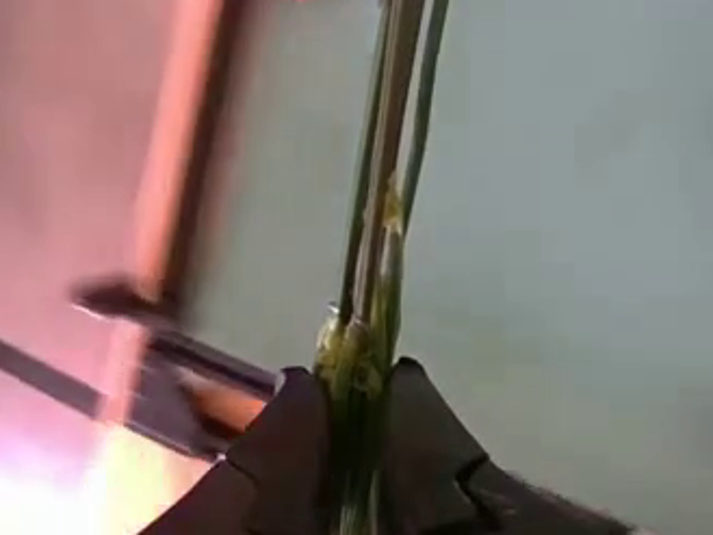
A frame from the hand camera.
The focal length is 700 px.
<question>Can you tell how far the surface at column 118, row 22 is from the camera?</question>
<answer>135 cm or so.</answer>
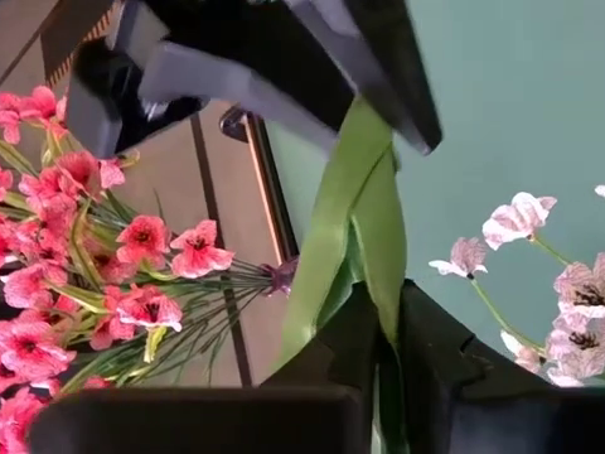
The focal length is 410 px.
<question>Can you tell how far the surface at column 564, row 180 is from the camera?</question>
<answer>37 cm or so.</answer>
